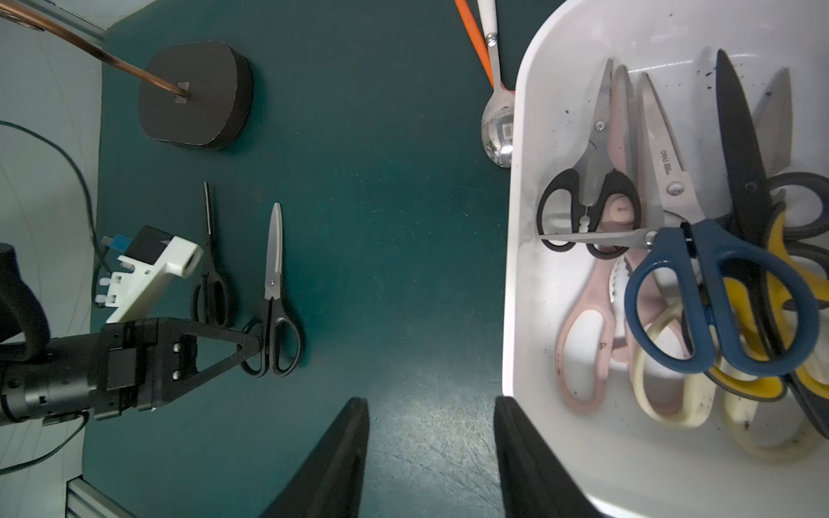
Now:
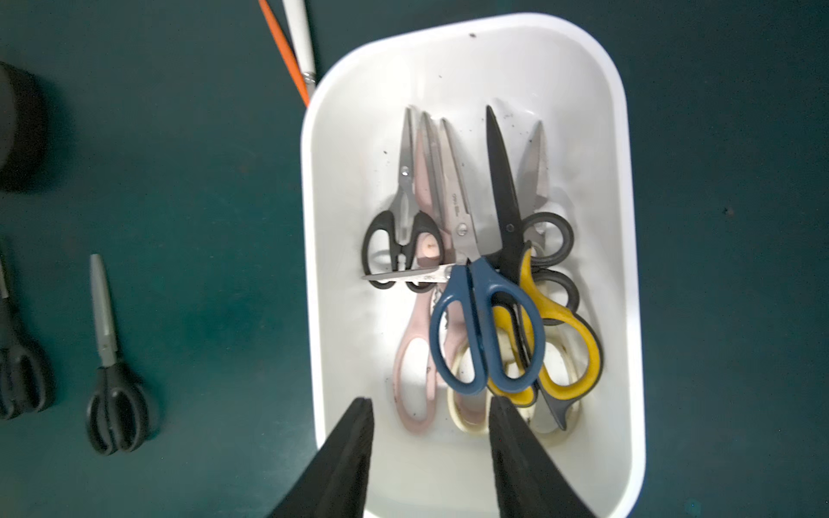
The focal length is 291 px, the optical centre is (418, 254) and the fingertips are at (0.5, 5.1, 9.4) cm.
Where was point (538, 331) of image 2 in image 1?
[811, 307]
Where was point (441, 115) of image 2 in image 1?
[643, 68]
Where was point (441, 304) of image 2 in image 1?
[644, 270]
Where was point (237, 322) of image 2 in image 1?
[391, 273]
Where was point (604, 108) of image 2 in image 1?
out of view
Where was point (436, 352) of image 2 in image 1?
[634, 322]
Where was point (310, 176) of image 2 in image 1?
[520, 119]
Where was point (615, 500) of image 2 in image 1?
out of view
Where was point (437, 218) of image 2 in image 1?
[632, 178]
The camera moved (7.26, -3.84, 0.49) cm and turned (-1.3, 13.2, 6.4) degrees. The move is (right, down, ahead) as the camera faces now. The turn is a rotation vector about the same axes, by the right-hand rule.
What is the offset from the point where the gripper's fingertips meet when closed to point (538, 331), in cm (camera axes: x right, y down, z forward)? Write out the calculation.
Same point in image 1: (811, 307)
Lens distortion: small
Without the rotation = (811, 307) rotated by (1.3, -13.2, -6.4) degrees = (666, 258)
Disparity in x = 666 - 538 = 128 px
Pixels from centre = 666 - 418 = 248 px
Depth = (focal length * move right - pixels from centre * move ahead) / disparity = (291 * 7.26 - 248 * 0.49) / 128 = (2112.66 - 121.52) / 128 = 1991.14 / 128 = 15.6 cm
Right of the camera: about 6.4 cm
Down from the camera: about 3.8 cm
From the fingertips = (right, down, depth) - fingertips = (6.4, 3.8, 15.6) - (0.5, 5.1, 9.4) = (5.9, -1.3, 6.2) cm
Would closing now pinch that exact spot? no
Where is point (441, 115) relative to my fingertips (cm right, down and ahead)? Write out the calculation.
Same point in image 1: (643, 68)
Lens distortion: small
Without the rotation = (643, 68) rotated by (1.3, -13.2, -6.4) degrees = (534, 65)
Disparity in x = 534 - 441 = 93 px
Pixels from centre = 534 - 418 = 116 px
Depth = (focal length * move right - pixels from centre * move ahead) / disparity = (291 * 7.26 - 116 * 0.49) / 93 = (2112.66 - 56.84) / 93 = 2055.82 / 93 = 22.1 cm
Right of the camera: about 1.8 cm
Down from the camera: about -9.8 cm
From the fingertips = (right, down, depth) - fingertips = (1.8, -9.8, 22.1) - (0.5, 5.1, 9.4) = (1.3, -14.9, 12.7) cm
Would closing now pinch that exact spot? no
